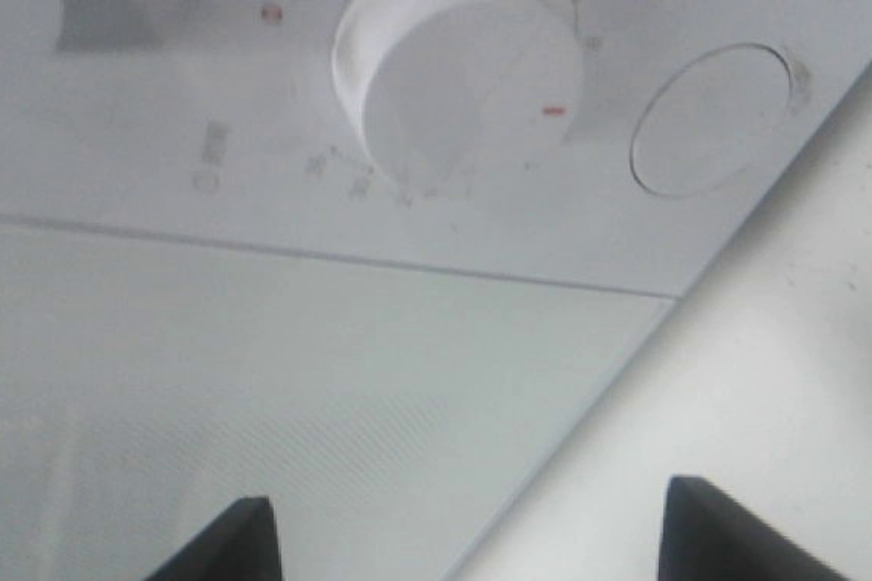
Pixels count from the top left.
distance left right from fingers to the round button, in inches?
2 inches right.

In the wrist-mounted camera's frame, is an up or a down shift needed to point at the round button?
Up.

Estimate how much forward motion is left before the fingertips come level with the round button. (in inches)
2 inches.

